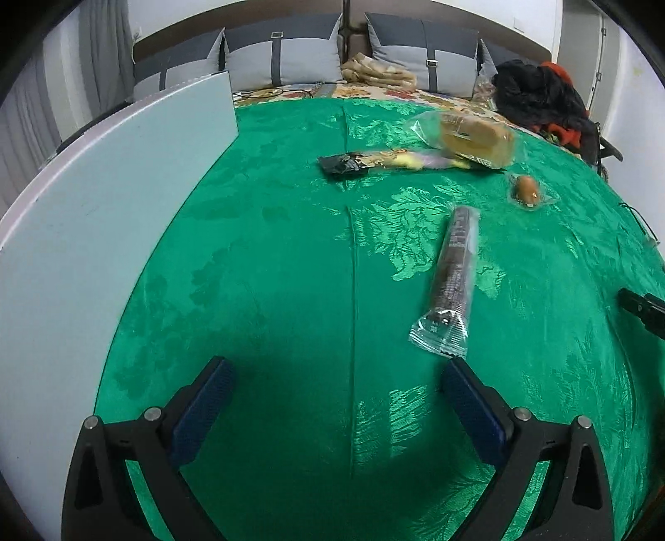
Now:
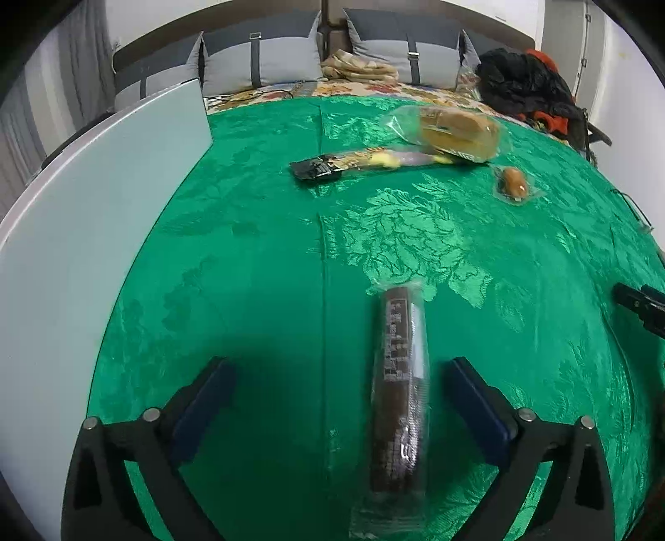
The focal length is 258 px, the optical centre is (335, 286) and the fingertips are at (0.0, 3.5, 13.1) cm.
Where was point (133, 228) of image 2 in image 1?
[161, 208]
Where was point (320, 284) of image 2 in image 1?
[349, 268]
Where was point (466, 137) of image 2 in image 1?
[484, 144]
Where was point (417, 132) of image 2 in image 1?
[438, 136]
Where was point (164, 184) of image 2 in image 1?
[193, 169]
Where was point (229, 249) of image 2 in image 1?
[259, 232]
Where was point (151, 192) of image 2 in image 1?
[181, 175]
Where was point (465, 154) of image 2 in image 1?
[483, 160]
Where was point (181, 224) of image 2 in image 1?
[208, 208]
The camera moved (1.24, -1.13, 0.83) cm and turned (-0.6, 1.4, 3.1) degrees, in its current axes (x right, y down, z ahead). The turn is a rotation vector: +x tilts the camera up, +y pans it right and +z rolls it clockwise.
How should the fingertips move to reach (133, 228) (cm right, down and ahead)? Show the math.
Same point in image 1: (161, 208)
Lens distortion: too large to triangulate
Depth ≈ 15.5 cm
Right of the camera ≈ -16.2 cm
Down from the camera ≈ -4.6 cm
From the fingertips = (right, down, depth) - fingertips = (-16.2, -4.6, 15.5) - (0.0, 3.5, 13.1) = (-16.2, -8.1, 2.4) cm
Would closing now pinch that exact spot? no
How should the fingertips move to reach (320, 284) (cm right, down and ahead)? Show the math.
Same point in image 1: (349, 268)
Lens distortion: small
With the camera's turn undone = (349, 268) rotated by (0.6, -1.4, -3.1) degrees = (342, 265)
Disparity in x = 342 - 320 = 22 px
Pixels from centre = 342 - 335 = 7 px
Depth = (focal length × move right - pixels from centre × move ahead) / disparity = (258 × 1.24 - 7 × 0.83) / 22 = (319.92 - 5.81) / 22 = 314.11 / 22 = 14.3 cm
Right of the camera = (x - centre x) × depth / focal length = (320 - 335) × 14.3 / 258 = -0.8 cm
Down from the camera = (y - centre y) × depth / focal length = (284 - 286) × 14.3 / 258 = -0.1 cm
From the fingertips = (right, down, depth) - fingertips = (-0.8, -0.1, 14.3) - (0.0, 3.5, 13.1) = (-0.8, -3.6, 1.2) cm
Would closing now pinch that exact spot? no
